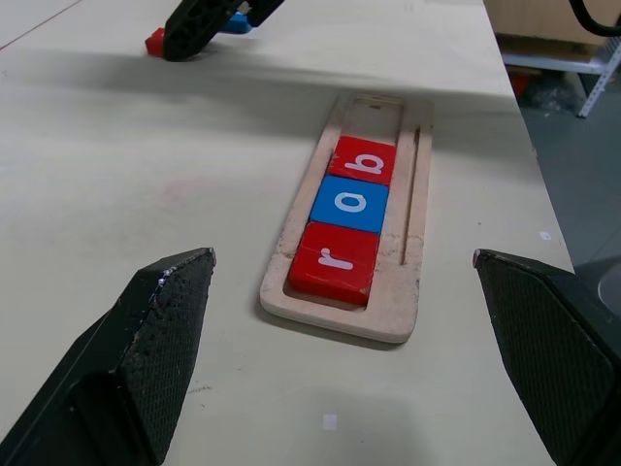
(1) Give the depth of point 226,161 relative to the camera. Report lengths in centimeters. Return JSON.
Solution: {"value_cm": 21.9}
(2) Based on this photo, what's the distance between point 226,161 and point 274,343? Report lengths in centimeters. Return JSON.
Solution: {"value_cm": 11.5}
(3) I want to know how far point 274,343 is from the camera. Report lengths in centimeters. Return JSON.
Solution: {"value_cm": 14.8}
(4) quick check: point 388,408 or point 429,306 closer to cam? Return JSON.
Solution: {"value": "point 388,408"}
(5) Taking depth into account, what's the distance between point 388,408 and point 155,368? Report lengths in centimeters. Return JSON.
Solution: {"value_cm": 9.2}
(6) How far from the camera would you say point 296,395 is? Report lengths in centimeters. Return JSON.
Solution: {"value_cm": 13.5}
